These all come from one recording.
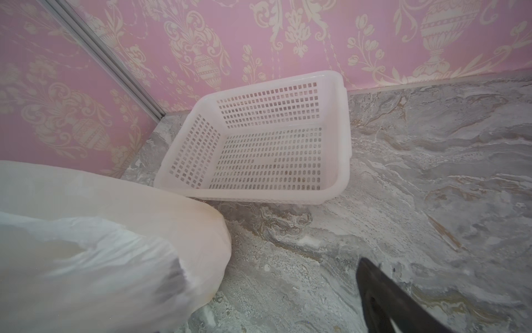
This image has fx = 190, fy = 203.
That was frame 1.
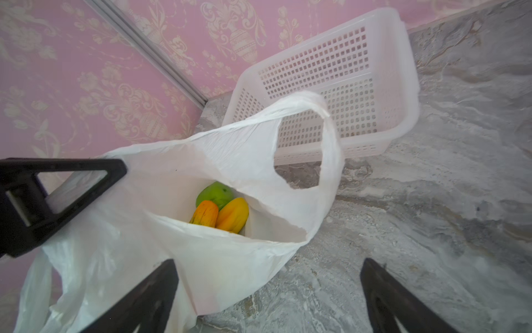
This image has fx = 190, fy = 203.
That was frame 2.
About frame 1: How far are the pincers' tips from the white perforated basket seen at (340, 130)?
Distance from the fingertips to the white perforated basket seen at (340, 130): 24 centimeters.
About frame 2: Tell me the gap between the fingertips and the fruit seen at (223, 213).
From the end effector fingertips to the fruit seen at (223, 213) it is 25 centimeters.
